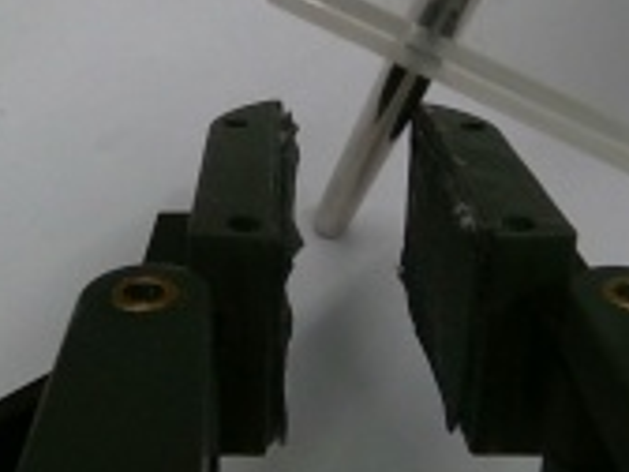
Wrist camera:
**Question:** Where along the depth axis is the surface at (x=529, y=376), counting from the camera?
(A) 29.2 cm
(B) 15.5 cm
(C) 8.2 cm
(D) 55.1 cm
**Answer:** (C) 8.2 cm

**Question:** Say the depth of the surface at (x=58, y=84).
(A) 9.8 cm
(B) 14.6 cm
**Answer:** (B) 14.6 cm

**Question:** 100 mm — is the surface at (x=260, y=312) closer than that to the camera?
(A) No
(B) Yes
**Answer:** (B) Yes

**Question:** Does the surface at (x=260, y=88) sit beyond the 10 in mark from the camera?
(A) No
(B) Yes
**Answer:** (A) No

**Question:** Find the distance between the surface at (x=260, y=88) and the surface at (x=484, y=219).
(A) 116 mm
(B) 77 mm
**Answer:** (B) 77 mm

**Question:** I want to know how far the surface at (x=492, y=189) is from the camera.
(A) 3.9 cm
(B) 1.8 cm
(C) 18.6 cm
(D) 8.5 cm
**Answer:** (D) 8.5 cm

